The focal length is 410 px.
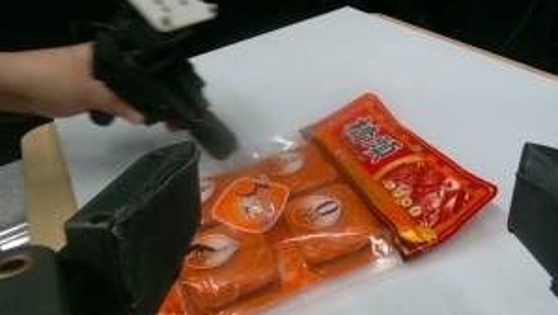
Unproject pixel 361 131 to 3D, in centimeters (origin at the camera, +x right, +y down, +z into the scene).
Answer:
(7.6, -2.4, 37.0)

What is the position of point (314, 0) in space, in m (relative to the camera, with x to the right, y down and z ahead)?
(0.132, -0.575, 1.466)

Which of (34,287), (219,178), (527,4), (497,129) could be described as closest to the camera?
(34,287)

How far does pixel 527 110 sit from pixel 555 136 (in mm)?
49

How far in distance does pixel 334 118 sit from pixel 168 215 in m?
0.329

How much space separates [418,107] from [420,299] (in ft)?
0.774

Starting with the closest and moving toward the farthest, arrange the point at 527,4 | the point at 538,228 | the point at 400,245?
the point at 538,228 < the point at 400,245 < the point at 527,4

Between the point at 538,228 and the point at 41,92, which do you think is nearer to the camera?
the point at 538,228

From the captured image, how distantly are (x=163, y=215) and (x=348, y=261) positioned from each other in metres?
0.220

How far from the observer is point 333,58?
0.554 m

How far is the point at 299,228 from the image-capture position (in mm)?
298

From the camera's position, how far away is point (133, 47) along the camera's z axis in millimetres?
325

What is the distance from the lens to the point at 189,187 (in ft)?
0.298

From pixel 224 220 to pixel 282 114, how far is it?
18.3 centimetres

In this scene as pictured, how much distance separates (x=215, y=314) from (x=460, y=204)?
7.28 inches

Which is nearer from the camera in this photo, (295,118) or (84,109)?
(84,109)

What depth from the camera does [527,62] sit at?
1.501 m

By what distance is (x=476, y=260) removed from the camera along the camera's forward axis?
27.3cm

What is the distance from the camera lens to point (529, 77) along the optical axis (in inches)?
17.69

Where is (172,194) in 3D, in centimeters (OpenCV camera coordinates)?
(-2.1, 0.7, 8.3)

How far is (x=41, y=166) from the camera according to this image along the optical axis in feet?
1.558

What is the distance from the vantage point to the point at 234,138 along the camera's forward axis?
0.361 meters

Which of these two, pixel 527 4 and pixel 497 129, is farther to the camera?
pixel 527 4
